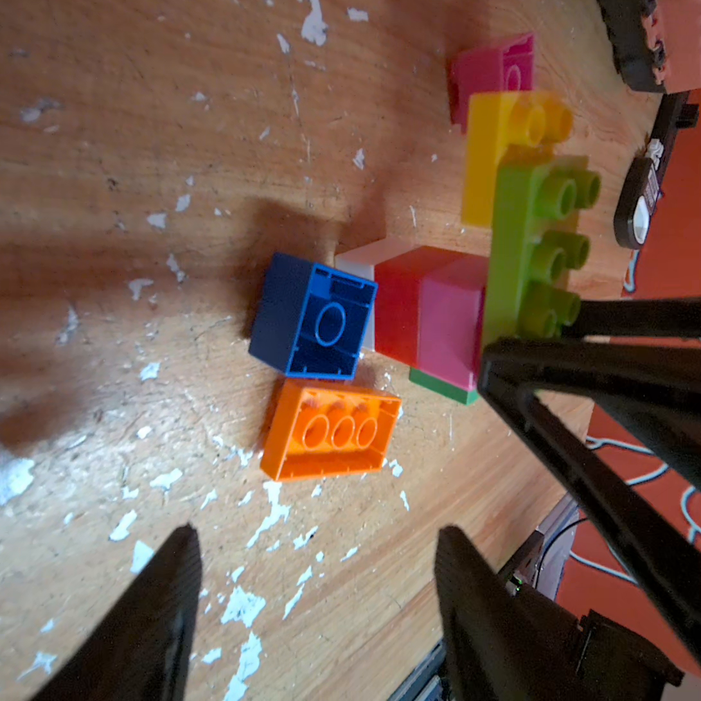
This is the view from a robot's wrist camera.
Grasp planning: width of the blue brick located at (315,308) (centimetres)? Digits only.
4
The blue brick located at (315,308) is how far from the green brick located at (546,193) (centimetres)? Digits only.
7
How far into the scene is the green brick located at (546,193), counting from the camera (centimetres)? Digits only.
11
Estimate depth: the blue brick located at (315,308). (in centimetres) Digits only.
13
